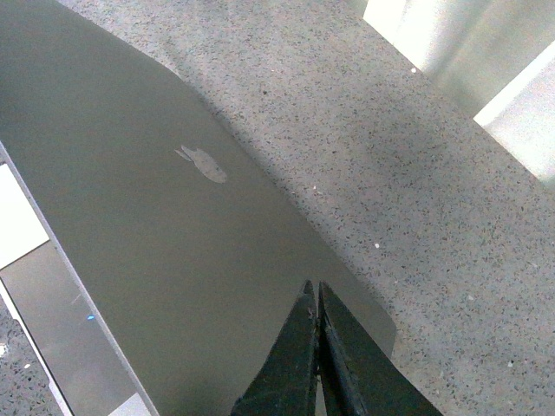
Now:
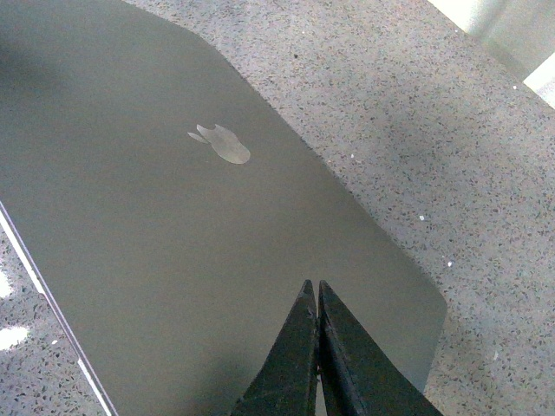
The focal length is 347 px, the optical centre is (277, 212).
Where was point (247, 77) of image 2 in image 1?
[219, 112]
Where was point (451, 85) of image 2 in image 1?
[407, 121]
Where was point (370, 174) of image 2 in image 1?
[331, 205]
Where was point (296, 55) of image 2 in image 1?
[265, 92]
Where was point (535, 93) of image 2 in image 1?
[483, 129]
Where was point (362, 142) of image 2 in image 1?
[324, 174]
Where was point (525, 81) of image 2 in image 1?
[474, 118]
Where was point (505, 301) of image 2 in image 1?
[451, 323]
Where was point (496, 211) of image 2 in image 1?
[445, 239]
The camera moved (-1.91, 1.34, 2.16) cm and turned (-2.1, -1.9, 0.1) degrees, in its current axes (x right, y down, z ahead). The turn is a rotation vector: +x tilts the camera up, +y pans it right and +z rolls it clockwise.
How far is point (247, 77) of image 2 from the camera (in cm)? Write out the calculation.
In image 1: (219, 112)
Lens distortion: small
With the camera's turn undone = (219, 112) rotated by (2.1, 1.9, -0.1) degrees = (230, 99)
Shift in y = 99 - 77 = 22 px
Pixels from centre = 99 - 212 = -113 px
Depth = (focal length * move down - pixels from centre * move ahead) / shift = (347 * 1.34 - (-113) * 2.16) / 22 = (464.98 - (-244.08)) / 22 = 709.06 / 22 = 32.2 cm
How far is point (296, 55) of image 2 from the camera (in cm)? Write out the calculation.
In image 1: (265, 92)
Lens distortion: small
With the camera's turn undone = (265, 92) rotated by (2.1, 1.9, -0.1) degrees = (276, 78)
Shift in y = 78 - 55 = 23 px
Pixels from centre = 78 - 212 = -134 px
Depth = (focal length * move down - pixels from centre * move ahead) / shift = (347 * 1.34 - (-134) * 2.16) / 23 = (464.98 - (-289.44)) / 23 = 754.42 / 23 = 32.8 cm
